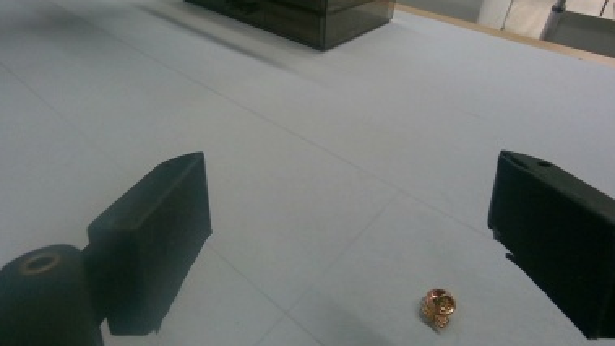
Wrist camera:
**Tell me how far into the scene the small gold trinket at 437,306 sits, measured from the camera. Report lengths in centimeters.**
~13.6 cm

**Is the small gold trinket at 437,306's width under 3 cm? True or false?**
true

